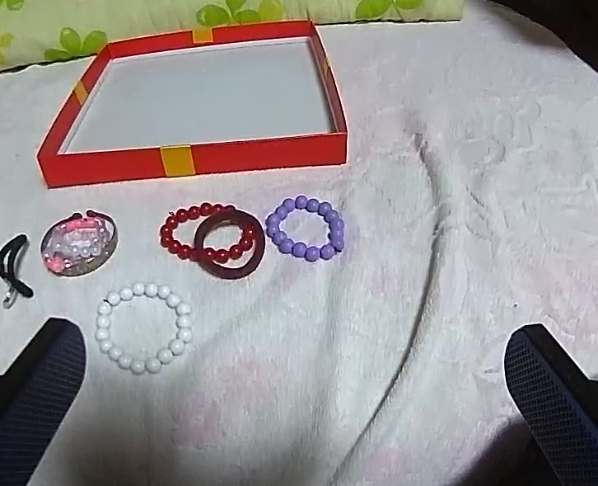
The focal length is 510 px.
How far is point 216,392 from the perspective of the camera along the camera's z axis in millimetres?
289

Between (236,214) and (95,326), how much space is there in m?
0.128

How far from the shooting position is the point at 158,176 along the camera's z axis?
1.338ft

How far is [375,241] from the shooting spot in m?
0.350

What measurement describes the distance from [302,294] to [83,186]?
22.2 centimetres

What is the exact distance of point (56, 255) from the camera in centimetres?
34.4

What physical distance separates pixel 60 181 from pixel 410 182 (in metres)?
0.297

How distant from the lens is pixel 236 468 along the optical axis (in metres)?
0.274

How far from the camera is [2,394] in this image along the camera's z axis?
7.7 centimetres

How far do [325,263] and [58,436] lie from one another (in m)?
0.210

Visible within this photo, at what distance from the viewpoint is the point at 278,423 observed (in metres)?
0.283

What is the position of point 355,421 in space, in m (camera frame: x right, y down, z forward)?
(0.033, 0.105, 0.284)

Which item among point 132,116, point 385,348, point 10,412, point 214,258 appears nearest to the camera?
point 10,412

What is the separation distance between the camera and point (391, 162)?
0.417m

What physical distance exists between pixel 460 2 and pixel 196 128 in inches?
18.41

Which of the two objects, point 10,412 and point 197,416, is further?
point 197,416

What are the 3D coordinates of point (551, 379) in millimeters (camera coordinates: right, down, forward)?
(49, 28, 89)

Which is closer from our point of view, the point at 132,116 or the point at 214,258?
the point at 214,258

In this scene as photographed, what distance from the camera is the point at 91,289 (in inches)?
13.10

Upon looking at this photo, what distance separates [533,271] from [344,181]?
163 millimetres

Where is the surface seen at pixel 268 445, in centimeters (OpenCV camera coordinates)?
(-1.7, 11.8, 27.9)

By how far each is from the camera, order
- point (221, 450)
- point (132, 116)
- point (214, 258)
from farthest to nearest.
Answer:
point (132, 116), point (214, 258), point (221, 450)

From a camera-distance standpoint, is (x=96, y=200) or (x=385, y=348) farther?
(x=96, y=200)
